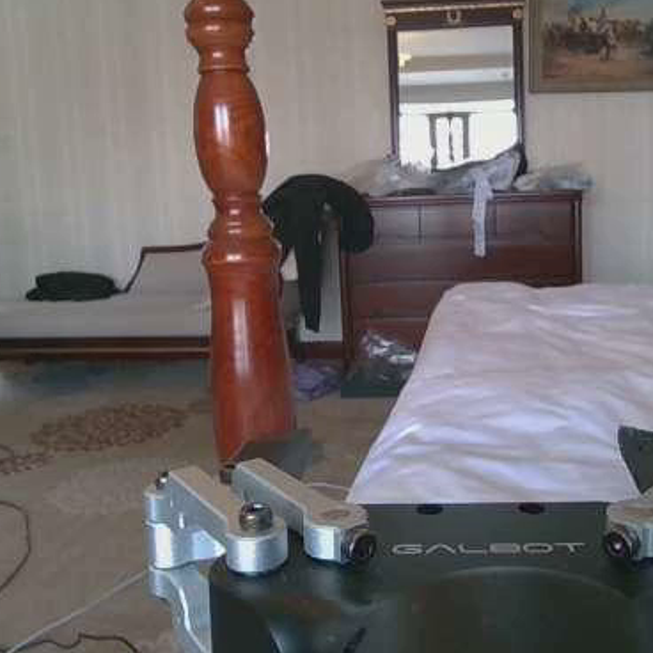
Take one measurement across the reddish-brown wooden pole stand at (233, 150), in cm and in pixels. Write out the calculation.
True span ≈ 7.2 cm
Edge pixels: (198, 154), (265, 148)
Span in the image = √((265 - 198)² + (154 - 148)²) = 67 px
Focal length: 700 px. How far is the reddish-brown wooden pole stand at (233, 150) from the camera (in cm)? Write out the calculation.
Depth = focal length · true span / span in the image = 700 · 7.2 / 67 = 75.2 cm
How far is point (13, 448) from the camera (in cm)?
258.3
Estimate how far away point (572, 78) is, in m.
3.69
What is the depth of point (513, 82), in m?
3.68
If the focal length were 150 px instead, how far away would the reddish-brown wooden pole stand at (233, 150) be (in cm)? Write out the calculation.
Depth = focal length · true span / span in the image = 150 · 7.2 / 67 = 16.1 cm
